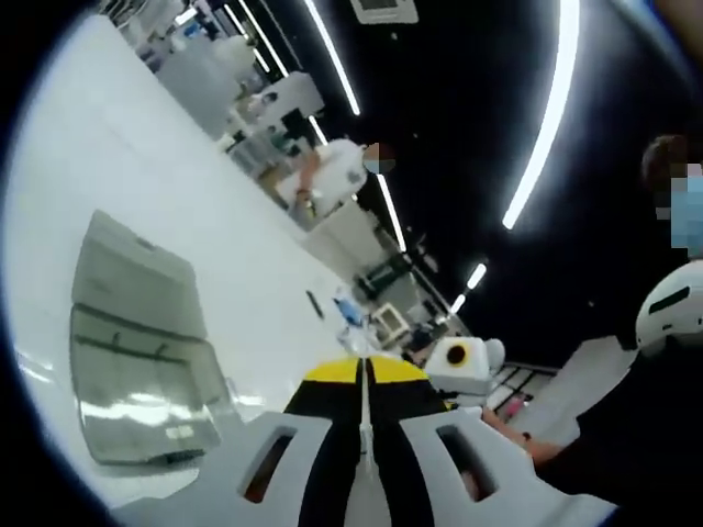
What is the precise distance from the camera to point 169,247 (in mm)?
273

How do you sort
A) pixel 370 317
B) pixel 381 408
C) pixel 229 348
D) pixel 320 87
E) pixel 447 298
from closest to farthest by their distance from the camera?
pixel 381 408
pixel 229 348
pixel 370 317
pixel 320 87
pixel 447 298

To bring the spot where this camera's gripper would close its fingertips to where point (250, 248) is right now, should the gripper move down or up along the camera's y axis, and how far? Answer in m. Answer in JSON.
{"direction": "up", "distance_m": 0.070}

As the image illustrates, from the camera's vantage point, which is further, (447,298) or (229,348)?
(447,298)

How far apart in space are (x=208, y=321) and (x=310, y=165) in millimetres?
1456

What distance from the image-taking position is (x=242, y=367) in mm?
274

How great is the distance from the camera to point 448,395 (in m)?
0.203

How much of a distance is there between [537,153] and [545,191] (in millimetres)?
860

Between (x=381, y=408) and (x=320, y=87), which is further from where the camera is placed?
(x=320, y=87)

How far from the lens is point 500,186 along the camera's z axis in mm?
2605

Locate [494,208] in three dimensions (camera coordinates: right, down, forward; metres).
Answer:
(1.942, -0.695, 2.964)

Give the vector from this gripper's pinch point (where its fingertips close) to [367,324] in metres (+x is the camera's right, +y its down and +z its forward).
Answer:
(0.034, 0.312, 1.076)

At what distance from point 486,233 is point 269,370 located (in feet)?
12.819

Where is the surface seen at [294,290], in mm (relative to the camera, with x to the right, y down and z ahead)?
(-203, 106, 689)

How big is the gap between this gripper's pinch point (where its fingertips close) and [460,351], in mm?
154

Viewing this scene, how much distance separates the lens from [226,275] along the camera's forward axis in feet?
1.300

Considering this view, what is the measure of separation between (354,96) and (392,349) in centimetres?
387.7

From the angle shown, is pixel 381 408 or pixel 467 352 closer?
pixel 381 408

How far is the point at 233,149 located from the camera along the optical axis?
239.2 cm

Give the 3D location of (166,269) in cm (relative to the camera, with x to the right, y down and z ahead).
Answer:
(-24.6, 1.7, 21.8)

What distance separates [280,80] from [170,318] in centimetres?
557.8

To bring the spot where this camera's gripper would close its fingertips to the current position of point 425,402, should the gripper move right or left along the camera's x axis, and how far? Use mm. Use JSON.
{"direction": "right", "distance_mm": 24}

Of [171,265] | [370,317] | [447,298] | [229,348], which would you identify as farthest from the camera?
[447,298]

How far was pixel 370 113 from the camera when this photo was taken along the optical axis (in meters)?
3.908

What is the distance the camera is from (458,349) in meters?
0.223

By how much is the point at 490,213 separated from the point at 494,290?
6.022ft

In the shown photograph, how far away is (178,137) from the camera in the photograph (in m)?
0.471
